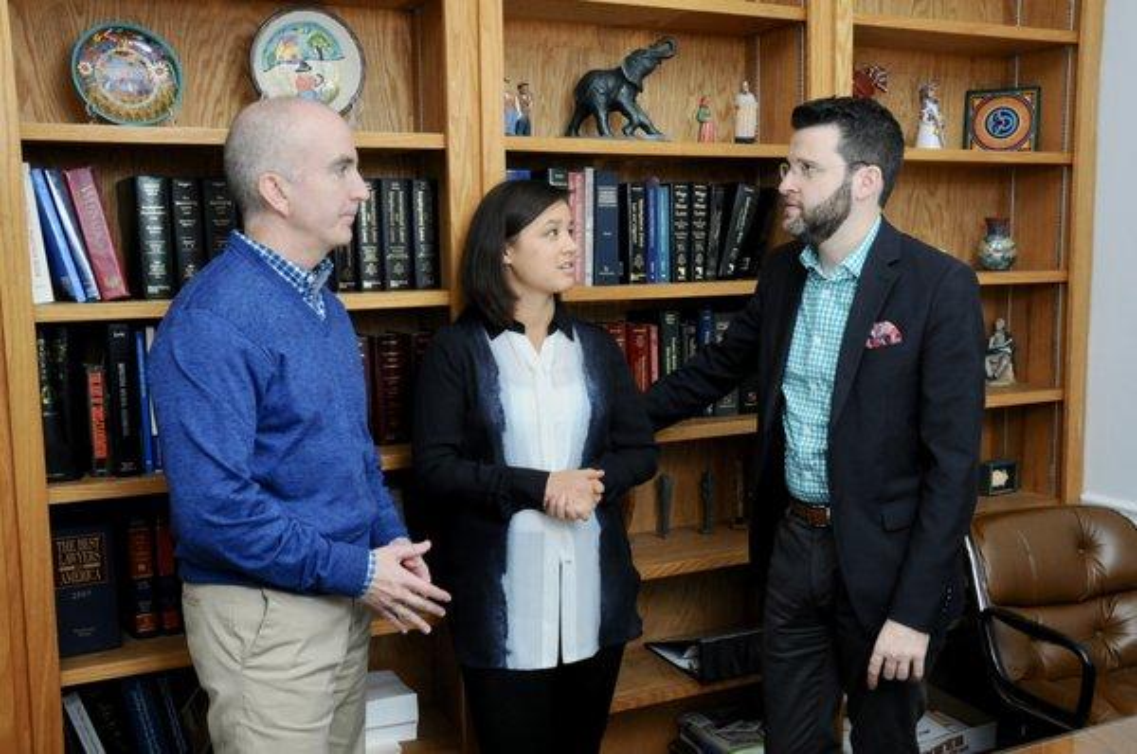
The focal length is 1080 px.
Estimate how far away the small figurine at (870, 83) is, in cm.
300.6
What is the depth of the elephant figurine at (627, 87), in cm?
261.5
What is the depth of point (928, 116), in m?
3.105
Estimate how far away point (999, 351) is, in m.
3.346
